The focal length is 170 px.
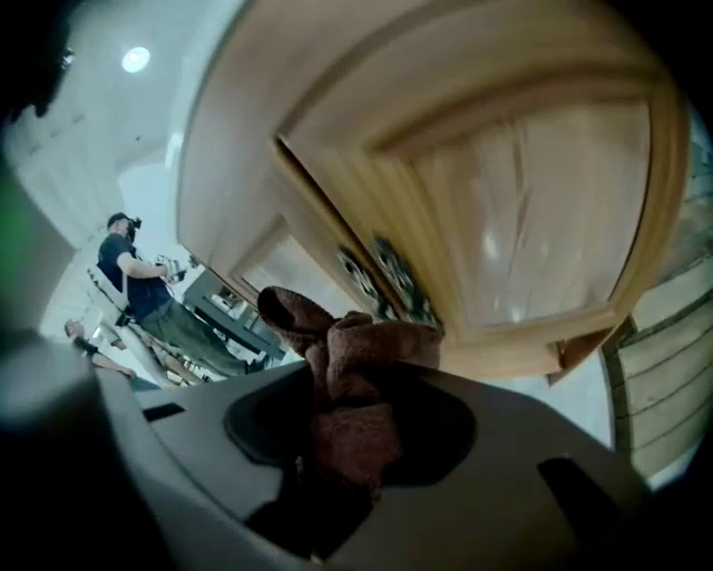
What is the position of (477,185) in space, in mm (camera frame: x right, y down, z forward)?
(61, -48, 66)

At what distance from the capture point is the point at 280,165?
8.3 centimetres

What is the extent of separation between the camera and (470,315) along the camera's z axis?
0.14 meters

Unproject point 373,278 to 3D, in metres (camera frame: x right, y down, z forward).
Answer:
(0.015, -0.002, 0.134)

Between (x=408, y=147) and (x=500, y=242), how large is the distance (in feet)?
0.26

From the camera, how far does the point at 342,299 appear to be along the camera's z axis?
0.18 m

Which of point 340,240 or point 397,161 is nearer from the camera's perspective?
point 397,161

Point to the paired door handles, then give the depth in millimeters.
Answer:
[399, 274], 122 millimeters

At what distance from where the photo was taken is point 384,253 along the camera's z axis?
0.368 feet

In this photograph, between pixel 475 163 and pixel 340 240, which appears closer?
pixel 475 163

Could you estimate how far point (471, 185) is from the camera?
0.07 meters

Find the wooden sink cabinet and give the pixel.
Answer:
(535, 191)

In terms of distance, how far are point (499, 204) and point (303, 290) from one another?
0.637ft

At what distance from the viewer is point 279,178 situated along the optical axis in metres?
0.09

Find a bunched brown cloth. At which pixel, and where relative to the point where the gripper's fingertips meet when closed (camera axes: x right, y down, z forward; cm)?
(354,374), offset (0.7, -0.9, -3.2)

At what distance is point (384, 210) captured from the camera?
9.2 cm

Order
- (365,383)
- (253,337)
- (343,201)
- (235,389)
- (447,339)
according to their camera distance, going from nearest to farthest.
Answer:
(235,389), (365,383), (343,201), (447,339), (253,337)

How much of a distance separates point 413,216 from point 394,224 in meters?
0.01

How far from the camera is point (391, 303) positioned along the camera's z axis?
0.15 meters

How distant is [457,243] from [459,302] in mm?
64
